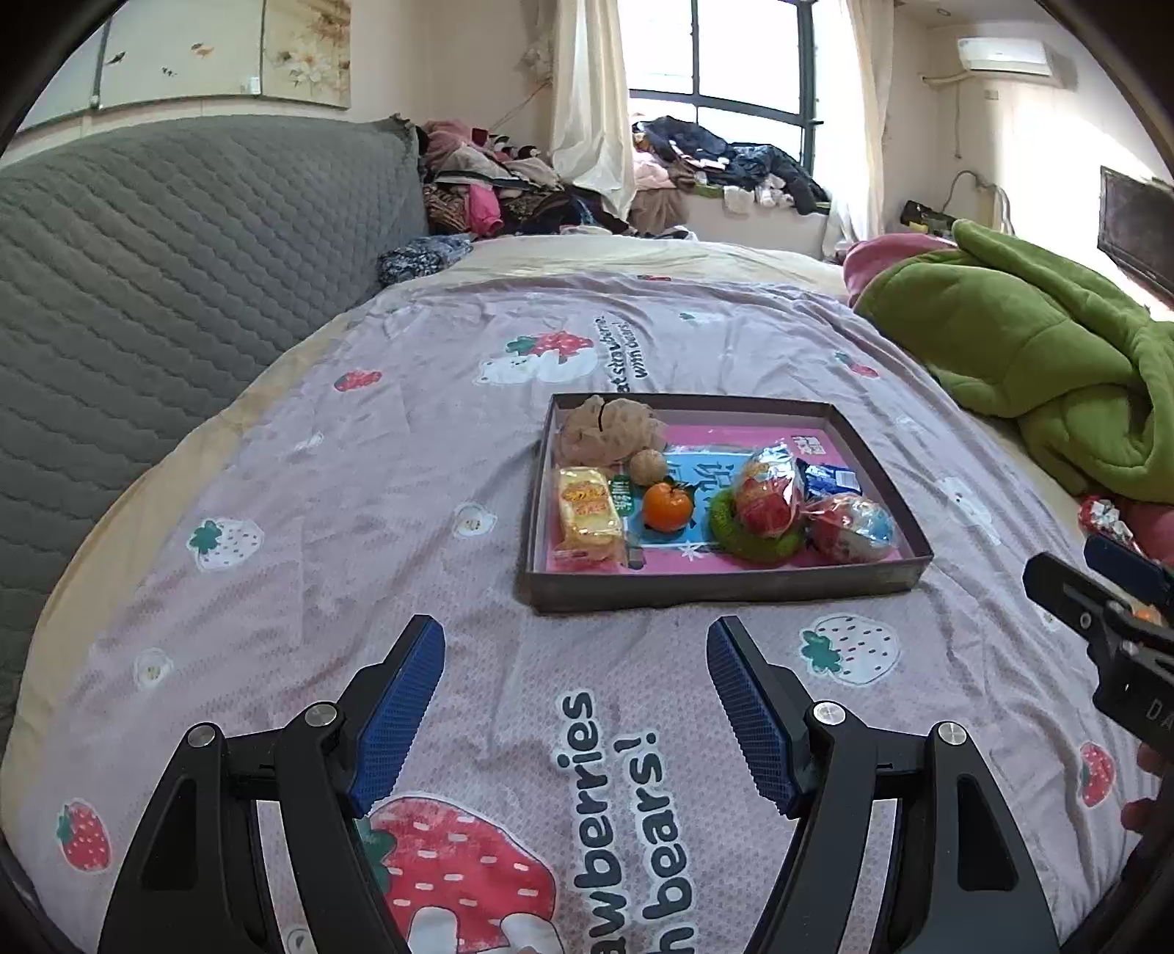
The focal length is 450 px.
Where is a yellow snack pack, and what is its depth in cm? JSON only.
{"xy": [593, 531], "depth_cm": 30.0}
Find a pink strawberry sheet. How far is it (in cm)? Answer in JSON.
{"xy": [373, 501], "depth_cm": 35.2}
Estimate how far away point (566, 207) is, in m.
1.630
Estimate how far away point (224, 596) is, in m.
0.265
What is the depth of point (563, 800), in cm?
18.9
